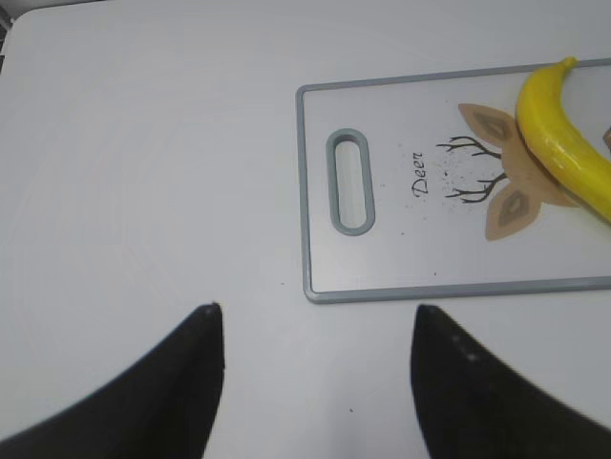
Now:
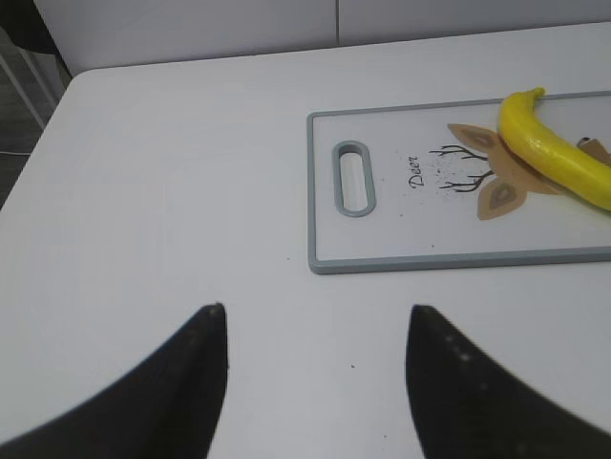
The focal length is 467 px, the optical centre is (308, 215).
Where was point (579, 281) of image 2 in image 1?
[585, 316]
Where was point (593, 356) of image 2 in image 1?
[588, 404]
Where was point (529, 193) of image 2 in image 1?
[543, 205]
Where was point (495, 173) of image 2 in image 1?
[508, 177]
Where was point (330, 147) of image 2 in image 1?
[324, 138]
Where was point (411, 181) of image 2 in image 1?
[415, 187]
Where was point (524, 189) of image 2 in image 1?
[538, 200]
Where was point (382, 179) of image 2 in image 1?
[382, 183]
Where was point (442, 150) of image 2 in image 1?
[451, 143]
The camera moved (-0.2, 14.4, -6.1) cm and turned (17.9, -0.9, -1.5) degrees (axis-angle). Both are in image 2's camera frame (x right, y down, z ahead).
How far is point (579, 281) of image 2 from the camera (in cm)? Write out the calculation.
Match in image 1: (585, 316)
Lens distortion: small
Without the rotation = (585, 316) rotated by (-17.9, 0.9, 1.5) degrees = (628, 497)
Parallax in y = 497 - 281 = 216 px
Pixels from centre = 497 - 215 = 282 px
Depth = (focal length · move down - pixels from centre · move ahead) / parallax = (467 · 14.4 - 282 · (-6.1)) / 216 = (6724.8 - (-1720.2)) / 216 = 8445 / 216 = 39.1 cm
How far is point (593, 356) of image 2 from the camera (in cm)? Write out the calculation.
Match in image 1: (588, 404)
Lens distortion: small
Without the rotation = (588, 404) rotated by (-17.9, 0.9, 1.5) degrees = (651, 620)
Parallax in y = 620 - 356 = 264 px
Pixels from centre = 620 - 215 = 405 px
Depth = (focal length · move down - pixels from centre · move ahead) / parallax = (467 · 14.4 - 405 · (-6.1)) / 264 = (6724.8 - (-2470.5)) / 264 = 9195.3 / 264 = 34.8 cm
